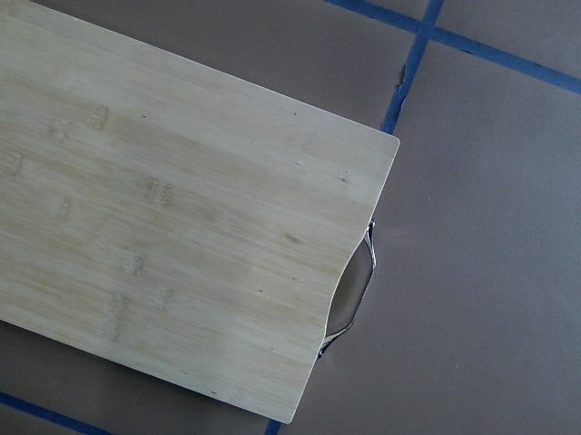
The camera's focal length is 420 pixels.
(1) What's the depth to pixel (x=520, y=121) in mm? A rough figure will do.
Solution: Estimated at 325 mm.
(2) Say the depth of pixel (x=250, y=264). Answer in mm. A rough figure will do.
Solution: It's roughly 322 mm from the lens.
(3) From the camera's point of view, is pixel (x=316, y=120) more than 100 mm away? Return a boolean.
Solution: True
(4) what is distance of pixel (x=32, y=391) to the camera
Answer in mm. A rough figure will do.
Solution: Approximately 347 mm.
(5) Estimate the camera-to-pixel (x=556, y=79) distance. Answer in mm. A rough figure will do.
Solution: Depth: 322 mm.
